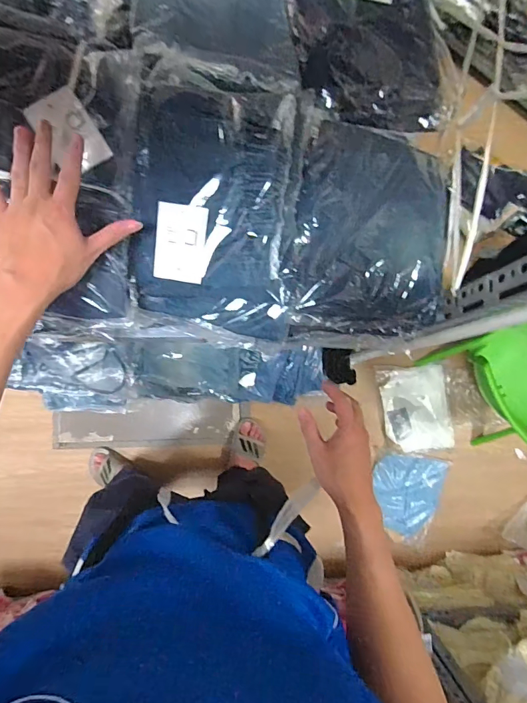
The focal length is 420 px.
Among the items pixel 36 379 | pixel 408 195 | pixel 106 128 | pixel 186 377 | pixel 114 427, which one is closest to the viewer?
pixel 106 128

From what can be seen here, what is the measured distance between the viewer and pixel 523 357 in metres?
1.273

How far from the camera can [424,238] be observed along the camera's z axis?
1.835ft

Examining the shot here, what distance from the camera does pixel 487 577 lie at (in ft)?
4.248

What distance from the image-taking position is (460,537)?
1.478 metres

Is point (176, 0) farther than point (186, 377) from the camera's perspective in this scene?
No

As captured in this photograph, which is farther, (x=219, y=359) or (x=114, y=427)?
(x=114, y=427)

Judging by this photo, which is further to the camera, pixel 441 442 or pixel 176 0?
pixel 441 442

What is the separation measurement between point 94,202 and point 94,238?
81mm

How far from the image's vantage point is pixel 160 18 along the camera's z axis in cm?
58.3

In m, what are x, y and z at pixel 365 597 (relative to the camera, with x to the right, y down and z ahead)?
(0.110, 0.264, 0.447)

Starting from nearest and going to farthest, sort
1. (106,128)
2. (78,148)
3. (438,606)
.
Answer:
(78,148)
(106,128)
(438,606)

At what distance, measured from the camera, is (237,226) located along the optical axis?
0.503 meters

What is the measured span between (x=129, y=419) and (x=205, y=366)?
0.655 m

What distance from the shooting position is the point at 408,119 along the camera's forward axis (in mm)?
657

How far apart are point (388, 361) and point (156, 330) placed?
100.7cm

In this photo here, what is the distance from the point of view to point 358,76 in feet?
2.058

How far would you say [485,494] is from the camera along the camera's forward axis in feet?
5.023

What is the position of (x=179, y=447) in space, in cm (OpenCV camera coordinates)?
(-29.7, 33.7, 147.1)

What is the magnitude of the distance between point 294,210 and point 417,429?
45.63 inches

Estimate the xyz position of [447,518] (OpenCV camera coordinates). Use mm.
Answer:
(657, 597, 1487)

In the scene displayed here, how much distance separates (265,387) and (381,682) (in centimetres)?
70.3

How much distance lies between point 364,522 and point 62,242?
1.419 feet
